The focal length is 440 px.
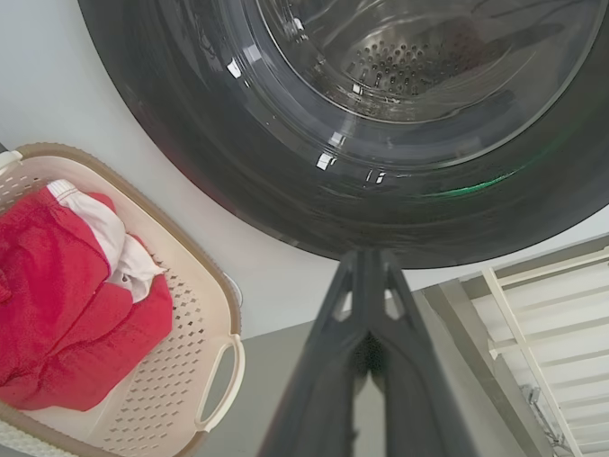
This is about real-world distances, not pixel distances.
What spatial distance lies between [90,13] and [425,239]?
0.35 meters

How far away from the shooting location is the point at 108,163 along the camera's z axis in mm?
506

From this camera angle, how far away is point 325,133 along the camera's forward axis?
0.44 m

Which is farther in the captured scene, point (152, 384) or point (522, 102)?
point (152, 384)

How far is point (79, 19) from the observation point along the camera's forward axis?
0.41 meters

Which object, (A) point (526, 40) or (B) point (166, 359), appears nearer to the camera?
(A) point (526, 40)

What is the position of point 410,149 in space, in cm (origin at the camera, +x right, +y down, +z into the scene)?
(10.5, -7.7, 41.8)

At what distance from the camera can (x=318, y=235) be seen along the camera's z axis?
45.3cm

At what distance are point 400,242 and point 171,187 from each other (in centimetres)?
26.2

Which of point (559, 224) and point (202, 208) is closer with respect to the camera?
point (559, 224)

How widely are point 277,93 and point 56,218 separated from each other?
0.814ft

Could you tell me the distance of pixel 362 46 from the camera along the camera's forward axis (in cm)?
39.9

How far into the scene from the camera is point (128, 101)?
414 mm

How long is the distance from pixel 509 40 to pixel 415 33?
84mm

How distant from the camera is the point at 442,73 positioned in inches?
15.20

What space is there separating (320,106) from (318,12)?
0.09 metres

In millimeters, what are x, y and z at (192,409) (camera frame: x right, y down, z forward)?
(-110, 182, 478)

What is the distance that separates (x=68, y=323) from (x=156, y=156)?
182 millimetres

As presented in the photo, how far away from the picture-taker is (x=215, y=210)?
519mm

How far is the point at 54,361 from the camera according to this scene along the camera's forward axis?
44.4 centimetres

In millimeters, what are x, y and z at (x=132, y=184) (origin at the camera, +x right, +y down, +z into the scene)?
(-185, -49, 509)
